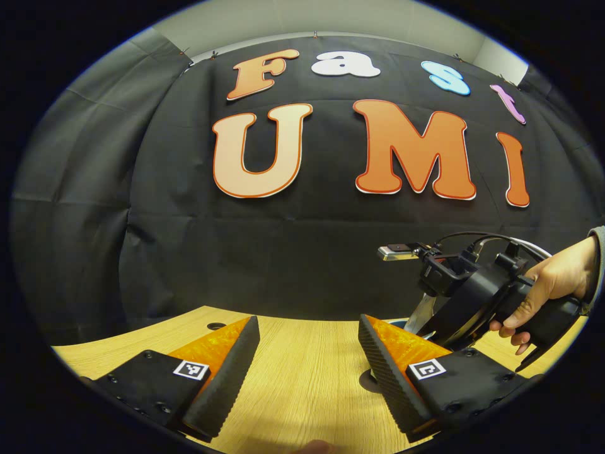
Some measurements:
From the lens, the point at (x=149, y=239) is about 495 millimeters away.
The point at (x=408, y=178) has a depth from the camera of 445 millimeters.
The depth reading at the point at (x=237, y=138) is 529 millimeters.
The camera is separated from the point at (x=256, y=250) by 548 millimeters.
